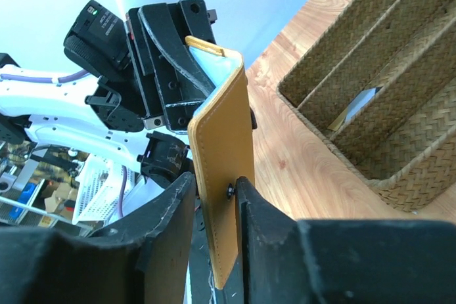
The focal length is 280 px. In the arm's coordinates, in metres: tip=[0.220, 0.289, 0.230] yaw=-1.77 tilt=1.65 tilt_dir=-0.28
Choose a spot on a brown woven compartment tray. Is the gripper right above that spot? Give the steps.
Brown woven compartment tray: at (428, 128)
Where the gripper would land: (394, 283)
Error right in the picture ≈ 0.095 m
Error up in the picture ≈ 0.126 m
Picture right, in the arm's axes = (cos(yaw), sin(yaw)) = (cos(-1.77), sin(-1.77)) = (-0.198, -0.980)
Picture up, in the arm's axes = (-sin(yaw), cos(yaw)) = (0.980, -0.198)
Move = error right · picture right + error up · picture up = 0.095 · (-0.198, -0.980) + 0.126 · (0.980, -0.198) = (0.105, -0.118) m
Target = tip + move = (0.220, 0.289) + (0.105, -0.118) = (0.325, 0.171) m
Length of the move = √(0.105² + (-0.118)²) = 0.158 m
Lined up (within 0.02 m)? 0.158 ≥ 0.02, so no
